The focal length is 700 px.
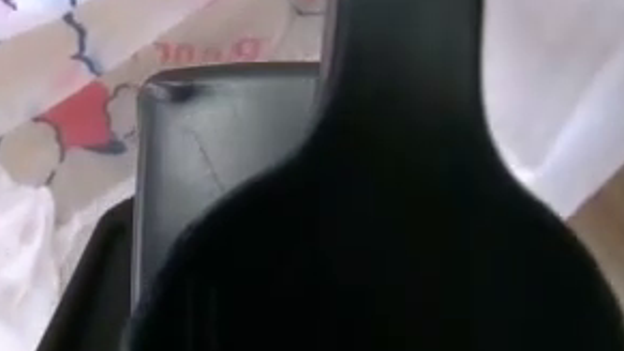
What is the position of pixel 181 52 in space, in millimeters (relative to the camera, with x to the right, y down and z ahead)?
(-64, -59, 343)

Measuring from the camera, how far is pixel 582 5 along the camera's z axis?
25.6cm

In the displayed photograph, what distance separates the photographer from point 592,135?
223 millimetres

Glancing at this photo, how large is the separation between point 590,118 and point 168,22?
0.169 m

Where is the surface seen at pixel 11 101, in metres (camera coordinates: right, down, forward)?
(-0.131, -0.033, 0.296)

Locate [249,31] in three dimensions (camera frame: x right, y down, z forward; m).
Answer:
(-0.030, -0.067, 0.337)

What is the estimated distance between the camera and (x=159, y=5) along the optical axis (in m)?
0.287

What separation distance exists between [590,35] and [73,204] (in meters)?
0.230

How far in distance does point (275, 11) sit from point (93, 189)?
121mm

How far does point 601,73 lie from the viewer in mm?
228

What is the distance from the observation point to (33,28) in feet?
0.885

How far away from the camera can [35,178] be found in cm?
32.8

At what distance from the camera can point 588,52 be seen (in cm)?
23.9

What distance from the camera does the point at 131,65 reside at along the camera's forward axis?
1.116 ft

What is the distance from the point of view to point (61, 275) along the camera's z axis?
1.060ft
